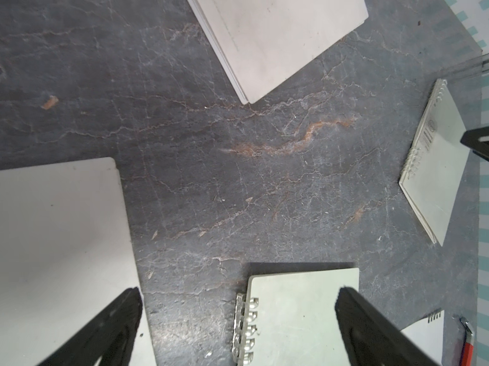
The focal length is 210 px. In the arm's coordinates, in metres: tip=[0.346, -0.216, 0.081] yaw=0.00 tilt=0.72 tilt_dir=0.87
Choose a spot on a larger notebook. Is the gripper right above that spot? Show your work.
Larger notebook: pixel (26, 244)
Going straight down, the gripper lands at: (189, 262)
Gap right in the image ≈ -0.087 m
Gap up in the image ≈ 0.023 m
Image right, in the arm's axes = (cos(yaw), sin(yaw)) = (cos(0.00), sin(0.00)) = (1.000, 0.000)
Image up, in the arm's axes = (-sin(yaw), cos(yaw)) = (0.000, 1.000)
Move = gap right × image right + gap up × image up = -0.087 × (1.000, 0.000) + 0.023 × (0.000, 1.000) = (-0.087, 0.023) m
Target = tip + move = (0.346, -0.216) + (-0.087, 0.023) = (0.259, -0.193) m
Length of the move = √((-0.087)² + 0.023²) = 0.090 m
Lined up (within 0.02 m)? 0.090 ≥ 0.02, so no
